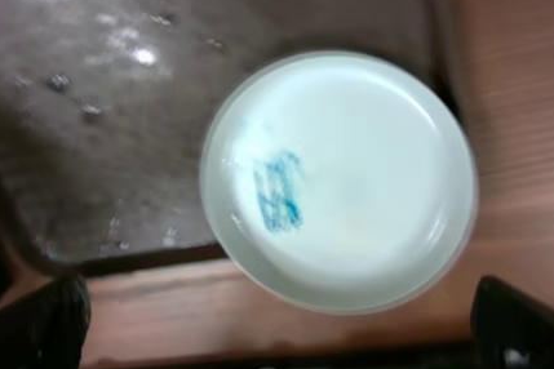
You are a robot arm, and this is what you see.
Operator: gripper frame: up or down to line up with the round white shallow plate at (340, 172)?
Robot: Down.
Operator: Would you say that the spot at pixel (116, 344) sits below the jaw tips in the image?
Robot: Yes.
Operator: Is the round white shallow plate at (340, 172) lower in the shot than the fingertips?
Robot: No.
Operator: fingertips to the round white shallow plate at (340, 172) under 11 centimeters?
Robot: No.
